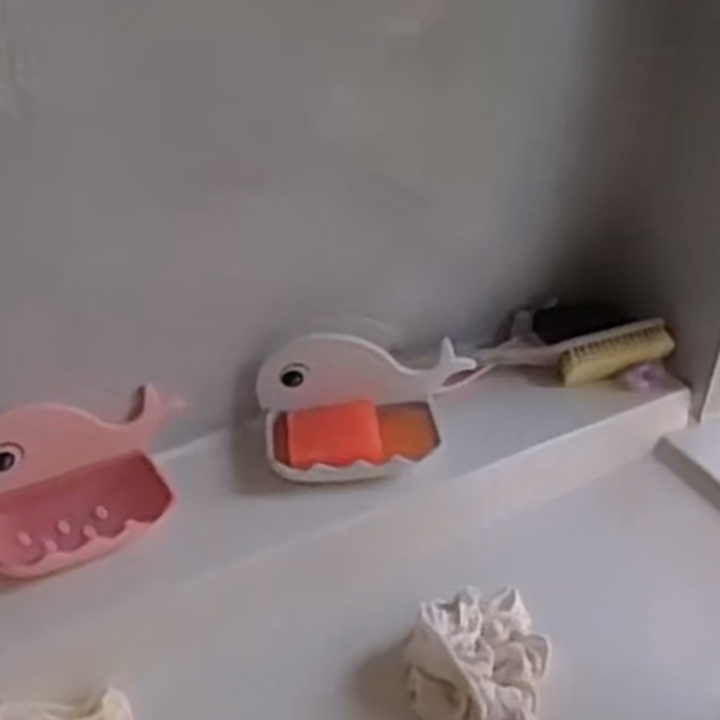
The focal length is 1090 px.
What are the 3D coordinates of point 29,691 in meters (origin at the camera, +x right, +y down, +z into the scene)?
(-0.203, 0.204, 0.664)

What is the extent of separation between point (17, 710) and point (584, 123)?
0.565 metres

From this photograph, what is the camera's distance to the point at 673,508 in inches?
33.14

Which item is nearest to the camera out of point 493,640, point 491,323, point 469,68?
point 493,640

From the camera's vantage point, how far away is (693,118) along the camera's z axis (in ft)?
2.596

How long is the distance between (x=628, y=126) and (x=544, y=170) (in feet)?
0.224

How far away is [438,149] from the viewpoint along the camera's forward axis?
0.816 meters

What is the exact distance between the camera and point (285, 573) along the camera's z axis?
2.402 ft

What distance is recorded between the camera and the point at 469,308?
87.7 cm

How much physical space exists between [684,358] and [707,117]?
193mm

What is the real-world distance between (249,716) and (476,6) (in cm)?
51.0

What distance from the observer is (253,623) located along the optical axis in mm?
721

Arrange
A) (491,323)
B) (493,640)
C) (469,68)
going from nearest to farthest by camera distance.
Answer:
(493,640) < (469,68) < (491,323)

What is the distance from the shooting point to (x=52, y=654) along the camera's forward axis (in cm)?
67.4

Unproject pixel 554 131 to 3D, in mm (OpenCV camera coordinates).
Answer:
(146, -171, 827)

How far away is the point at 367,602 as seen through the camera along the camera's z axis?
754 millimetres

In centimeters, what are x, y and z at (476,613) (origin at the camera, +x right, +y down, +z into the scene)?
(7.6, 16.6, 70.9)

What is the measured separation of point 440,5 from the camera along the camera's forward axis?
0.770 m

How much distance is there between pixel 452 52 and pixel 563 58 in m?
0.082

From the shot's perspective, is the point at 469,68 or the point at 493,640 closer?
the point at 493,640

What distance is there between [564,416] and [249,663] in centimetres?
32.0

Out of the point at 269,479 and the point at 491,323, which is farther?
the point at 491,323
